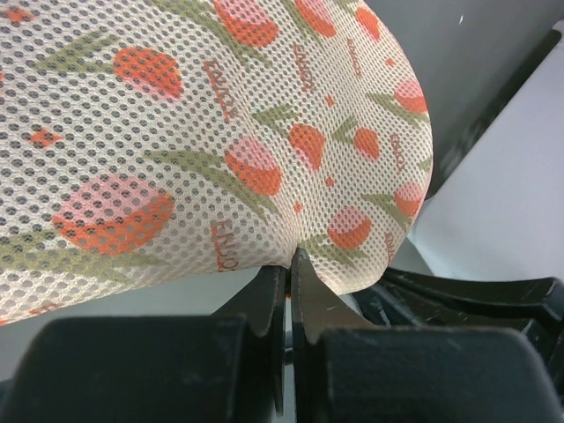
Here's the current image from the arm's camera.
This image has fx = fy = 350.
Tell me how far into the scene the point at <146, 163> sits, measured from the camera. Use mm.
About 103mm.
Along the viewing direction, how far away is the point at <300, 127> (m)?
0.151m, roughly.
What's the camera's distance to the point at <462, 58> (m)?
Somewhere near 0.302m.
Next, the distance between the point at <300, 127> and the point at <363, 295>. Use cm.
Straight line: 12.0cm.
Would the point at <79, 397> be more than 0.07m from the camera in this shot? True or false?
false
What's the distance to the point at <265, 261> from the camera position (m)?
Maybe 0.124m.
